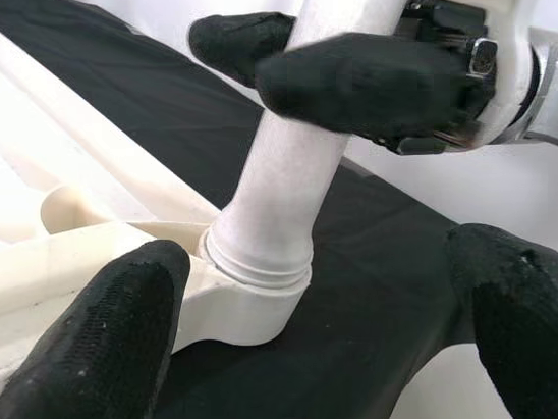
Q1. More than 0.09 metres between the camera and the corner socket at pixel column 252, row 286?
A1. yep

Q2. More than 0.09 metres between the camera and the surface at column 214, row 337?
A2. yep

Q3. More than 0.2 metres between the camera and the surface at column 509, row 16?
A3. nope

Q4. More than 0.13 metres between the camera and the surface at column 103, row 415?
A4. nope

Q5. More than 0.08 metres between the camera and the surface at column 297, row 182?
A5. yep

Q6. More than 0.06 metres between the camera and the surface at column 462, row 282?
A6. yep

